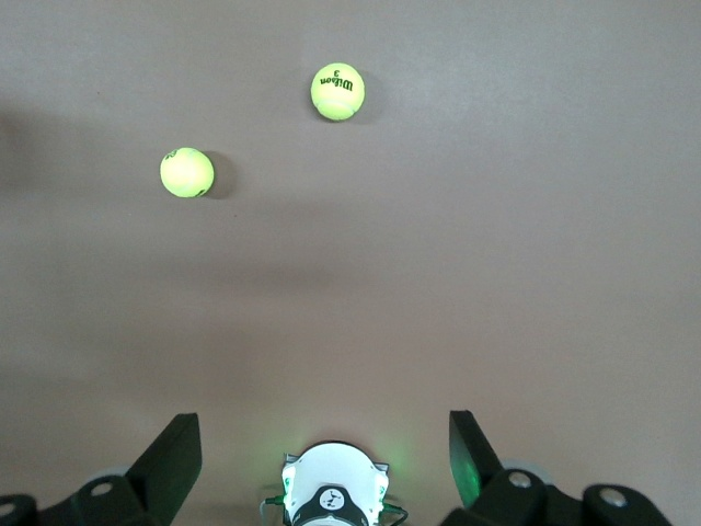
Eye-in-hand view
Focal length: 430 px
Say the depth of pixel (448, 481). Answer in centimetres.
It's 75.6 cm away.
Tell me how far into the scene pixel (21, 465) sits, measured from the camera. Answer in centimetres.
Somewhere near 77.7 cm.
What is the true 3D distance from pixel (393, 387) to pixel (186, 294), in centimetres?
Looks like 36.7 cm.
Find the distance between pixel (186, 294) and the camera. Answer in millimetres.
I'd estimate 666 mm.
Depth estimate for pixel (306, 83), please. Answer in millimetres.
It's 571 mm away.
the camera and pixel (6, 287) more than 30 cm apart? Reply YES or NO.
YES
